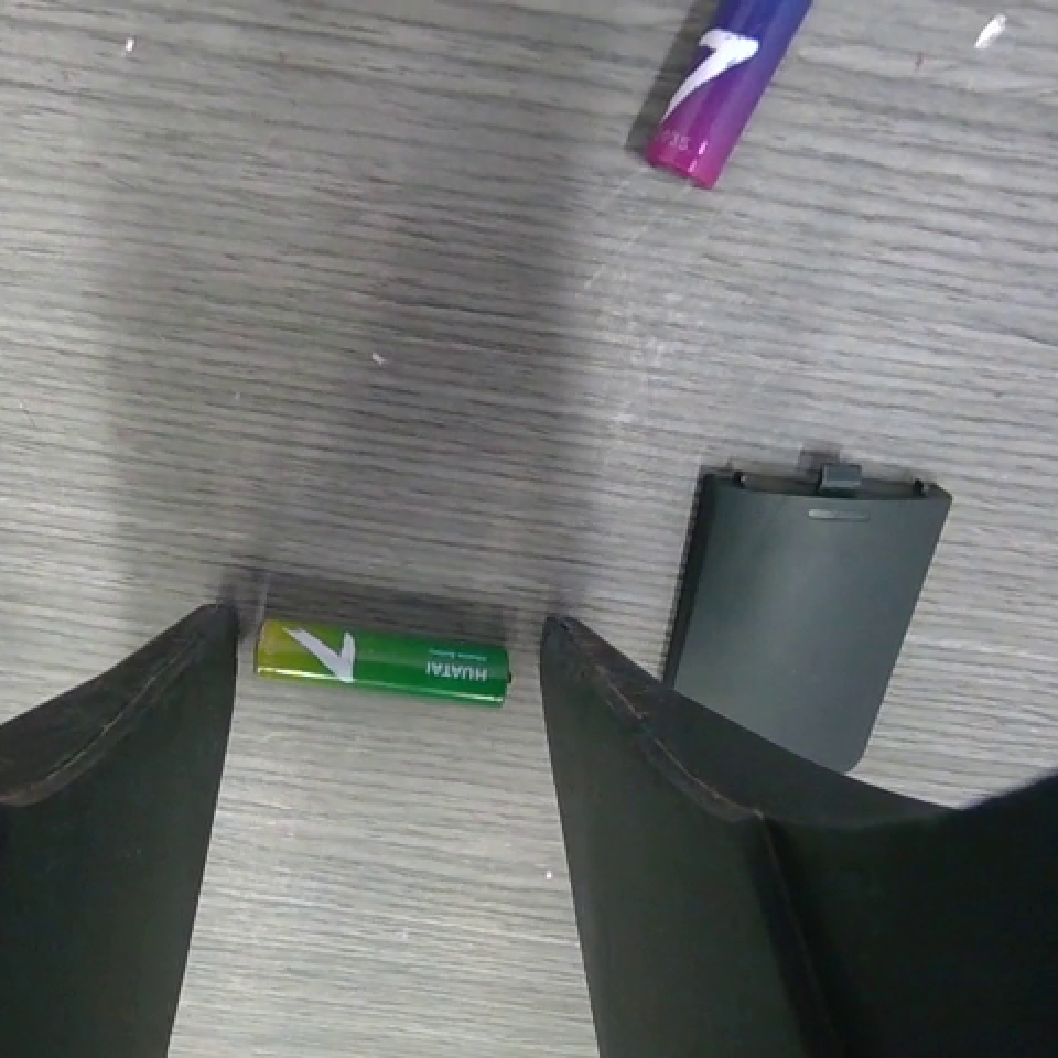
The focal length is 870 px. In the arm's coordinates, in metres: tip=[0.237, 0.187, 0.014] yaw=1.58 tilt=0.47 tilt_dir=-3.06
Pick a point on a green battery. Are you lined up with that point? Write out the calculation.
Green battery: at (294, 651)
Going straight down, the gripper lands at: (386, 632)
Offset right in the picture ≈ -0.014 m
Offset up in the picture ≈ 0.001 m
Picture right, in the arm's axes = (cos(yaw), sin(yaw)) = (cos(1.58), sin(1.58)) = (-0.009, 1.000)
Picture up, in the arm's axes = (-sin(yaw), cos(yaw)) = (-1.000, -0.009)
Move = offset right × picture right + offset up × picture up = -0.014 × (-0.009, 1.000) + 0.001 × (-1.000, -0.009) = (-0.001, -0.014) m
New position = tip + move = (0.237, 0.187) + (-0.001, -0.014) = (0.236, 0.173) m
Distance to move = √((-0.001)² + (-0.014)²) = 0.014 m
Lined up (within 0.02 m)? 0.014 < 0.02, so yes
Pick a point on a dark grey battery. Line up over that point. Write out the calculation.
Dark grey battery: at (803, 578)
Going straight down, the gripper lands at: (386, 632)
Offset right in the picture ≈ 0.069 m
Offset up in the picture ≈ 0.012 m
Picture right, in the arm's axes = (cos(yaw), sin(yaw)) = (cos(1.58), sin(1.58)) = (-0.009, 1.000)
Picture up, in the arm's axes = (-sin(yaw), cos(yaw)) = (-1.000, -0.009)
Move = offset right × picture right + offset up × picture up = 0.069 × (-0.009, 1.000) + 0.012 × (-1.000, -0.009) = (-0.013, 0.069) m
New position = tip + move = (0.237, 0.187) + (-0.013, 0.069) = (0.224, 0.256) m
Distance to move = √((-0.013)² + 0.069²) = 0.070 m
Already lined up (within 0.02 m)? 0.070 ≥ 0.02, so no
